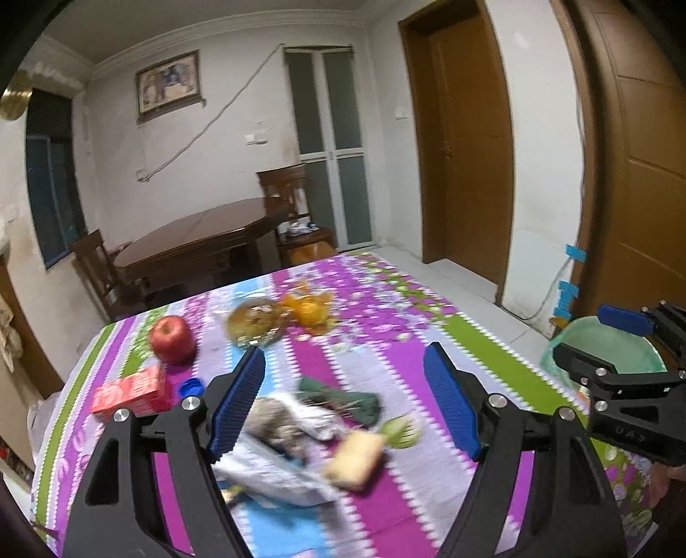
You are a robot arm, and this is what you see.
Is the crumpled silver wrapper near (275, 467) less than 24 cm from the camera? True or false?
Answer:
true
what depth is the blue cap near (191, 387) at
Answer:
29.2 cm
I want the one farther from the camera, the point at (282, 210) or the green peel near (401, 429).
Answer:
the point at (282, 210)
